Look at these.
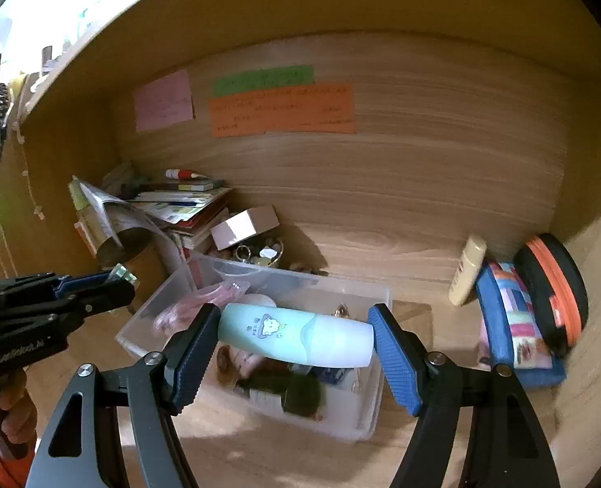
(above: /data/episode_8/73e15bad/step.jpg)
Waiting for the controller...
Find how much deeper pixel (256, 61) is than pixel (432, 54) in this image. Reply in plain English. 64 mm, approximately.
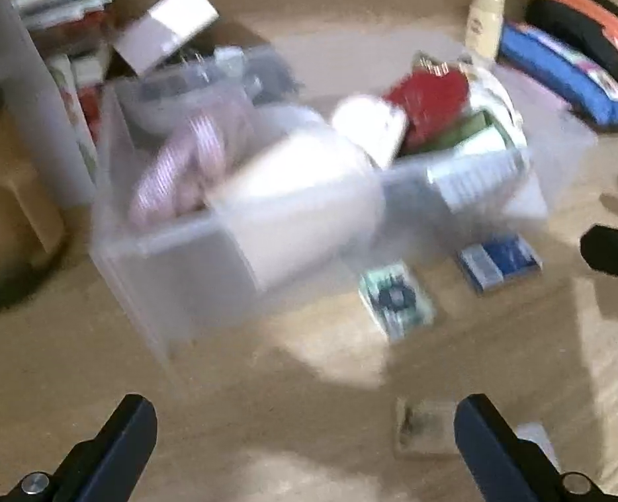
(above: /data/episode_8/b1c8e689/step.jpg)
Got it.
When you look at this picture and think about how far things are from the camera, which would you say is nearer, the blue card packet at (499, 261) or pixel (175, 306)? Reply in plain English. The nearer one is pixel (175, 306).
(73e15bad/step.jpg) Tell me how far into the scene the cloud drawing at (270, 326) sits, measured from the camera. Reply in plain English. About 107 mm.
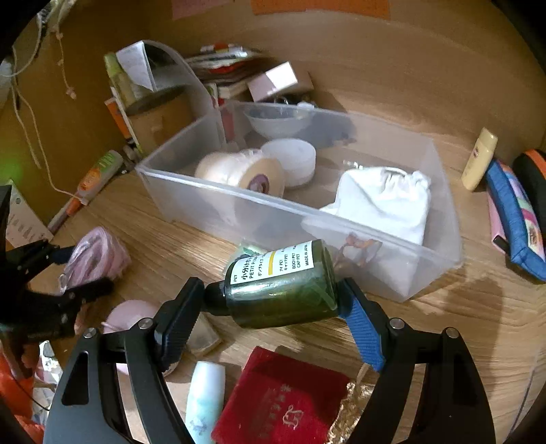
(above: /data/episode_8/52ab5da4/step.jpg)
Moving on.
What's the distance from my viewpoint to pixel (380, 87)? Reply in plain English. 227 mm from the camera.
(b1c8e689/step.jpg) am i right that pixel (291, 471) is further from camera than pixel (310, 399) No
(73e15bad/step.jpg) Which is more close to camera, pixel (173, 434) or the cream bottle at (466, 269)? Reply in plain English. Pixel (173, 434) is the nearer one.
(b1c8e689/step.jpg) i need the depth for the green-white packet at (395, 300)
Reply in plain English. I'd estimate 188 mm.
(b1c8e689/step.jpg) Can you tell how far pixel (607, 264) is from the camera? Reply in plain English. I'd estimate 124 mm.
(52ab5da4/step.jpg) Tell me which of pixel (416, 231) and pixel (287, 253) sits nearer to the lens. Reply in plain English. I'd say pixel (287, 253).
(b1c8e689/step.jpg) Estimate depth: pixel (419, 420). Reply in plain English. The camera is 149 mm from pixel (419, 420).
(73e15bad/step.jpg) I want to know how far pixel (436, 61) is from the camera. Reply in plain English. Maybe 198 mm.
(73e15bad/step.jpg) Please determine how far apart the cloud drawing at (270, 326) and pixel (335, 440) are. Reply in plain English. It comes to 173 mm.
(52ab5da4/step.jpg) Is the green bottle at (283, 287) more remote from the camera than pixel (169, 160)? No
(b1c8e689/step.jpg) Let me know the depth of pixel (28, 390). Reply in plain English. The depth is 165 mm.
